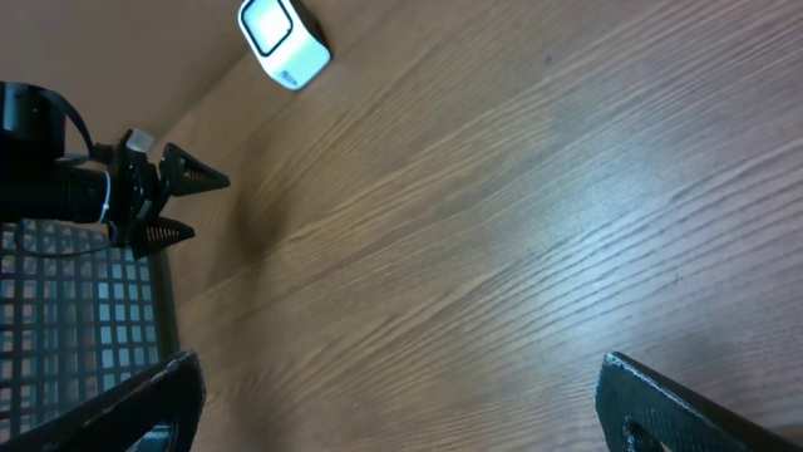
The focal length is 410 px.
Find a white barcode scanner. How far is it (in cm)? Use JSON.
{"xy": [280, 25], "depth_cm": 56.6}
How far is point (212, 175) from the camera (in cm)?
48.3
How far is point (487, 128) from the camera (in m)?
0.44
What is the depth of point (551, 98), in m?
0.41
